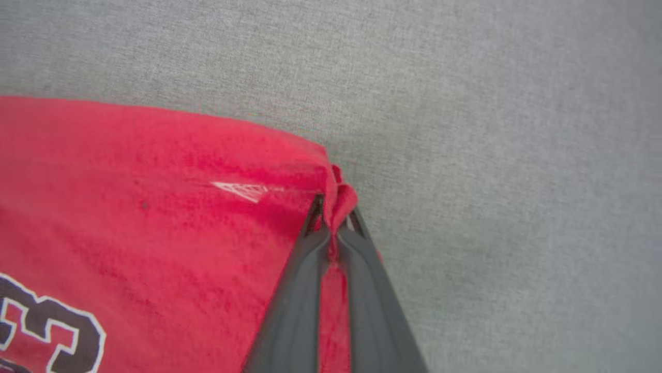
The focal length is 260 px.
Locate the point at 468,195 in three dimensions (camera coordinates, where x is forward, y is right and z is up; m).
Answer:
(0.155, 0.085, -0.007)

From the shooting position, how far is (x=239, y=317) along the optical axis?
14.3cm

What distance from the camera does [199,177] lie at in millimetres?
143

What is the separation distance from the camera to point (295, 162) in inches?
5.24

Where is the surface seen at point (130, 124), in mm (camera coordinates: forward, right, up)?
(141, -113, 34)

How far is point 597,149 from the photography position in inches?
6.47

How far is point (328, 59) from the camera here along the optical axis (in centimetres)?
15.4

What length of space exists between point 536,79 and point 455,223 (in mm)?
112

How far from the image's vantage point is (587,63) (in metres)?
0.168

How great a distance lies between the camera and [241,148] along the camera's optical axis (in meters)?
0.139

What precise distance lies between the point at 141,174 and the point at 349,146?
0.120 m

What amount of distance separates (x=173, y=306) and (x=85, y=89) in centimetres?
13.7

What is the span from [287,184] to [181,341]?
0.109 meters

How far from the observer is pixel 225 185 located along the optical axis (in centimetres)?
14.4

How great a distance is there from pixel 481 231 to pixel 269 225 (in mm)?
128

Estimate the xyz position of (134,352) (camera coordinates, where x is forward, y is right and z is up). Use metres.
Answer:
(0.140, -0.113, -0.098)

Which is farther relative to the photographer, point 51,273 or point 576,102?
point 576,102

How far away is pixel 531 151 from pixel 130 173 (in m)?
0.244

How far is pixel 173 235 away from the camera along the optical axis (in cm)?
14.3
